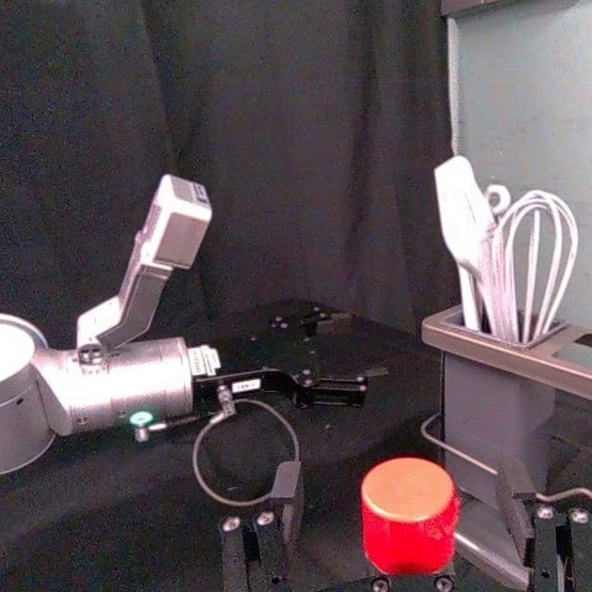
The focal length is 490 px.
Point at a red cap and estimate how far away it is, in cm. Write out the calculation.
Location: (410, 500)
Edges: (363, 516), (456, 516)
Size in the image = 456 - 363 = 93 px
Actual size ≈ 2.9 cm
Distance = focal length · actual size / size in the image = 490 · 2.9 / 93 = 15.3 cm
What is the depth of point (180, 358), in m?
0.334
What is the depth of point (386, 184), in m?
0.925
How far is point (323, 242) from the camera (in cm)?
90.9
